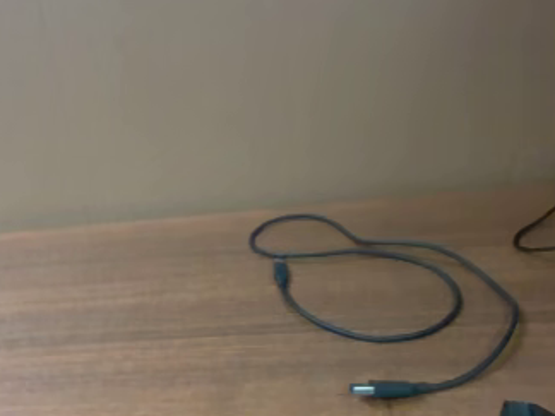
> What's the depth of the spot at pixel column 206, row 336 in this frame?
[A] 59.4 centimetres
[B] 42.3 centimetres
B
> Depth estimate for the spot at pixel column 406, row 249, please.
[A] 153.1 centimetres
[B] 74.5 centimetres
[C] 52.0 centimetres
[D] 106.8 centimetres
C
> Give me the range from the camera to the spot at pixel column 93, row 240.
[A] 59.4 centimetres
[B] 89.9 centimetres
[C] 39.3 centimetres
A
> what depth is the spot at pixel column 26, row 223 at
[A] 15.2 centimetres
[B] 31.4 centimetres
[C] 7.3 centimetres
[D] 65.0 centimetres
D
> Looking at this photo, would you say the spot at pixel column 254, row 298 is nearer to the camera than the spot at pixel column 124, row 413?
[A] Yes
[B] No
B
> Let me know the depth of the spot at pixel column 266, row 103.
[A] 60.2 centimetres
[B] 572.5 centimetres
[C] 127.5 centimetres
[D] 270.2 centimetres
A
> what is distance between the spot at pixel column 266, row 103 and the spot at pixel column 26, row 223
[A] 117.2 centimetres
[B] 223.6 centimetres
[C] 61.4 centimetres
[D] 32.2 centimetres
D
> Now find how far the spot at pixel column 406, row 249 is from the spot at pixel column 124, row 413.
[A] 51.4 centimetres
[B] 29.1 centimetres
B
